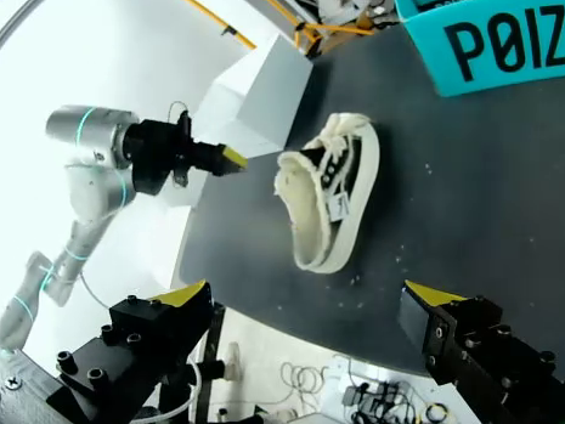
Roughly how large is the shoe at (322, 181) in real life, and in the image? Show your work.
True span ≈ 23.6 cm
Edge pixels: (299, 266), (342, 113)
Span in pixels = √((342 − 299)² + (266 − 113)²) = 159 px
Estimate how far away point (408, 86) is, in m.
0.404
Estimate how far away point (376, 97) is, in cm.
45.0
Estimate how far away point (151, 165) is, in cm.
28.7
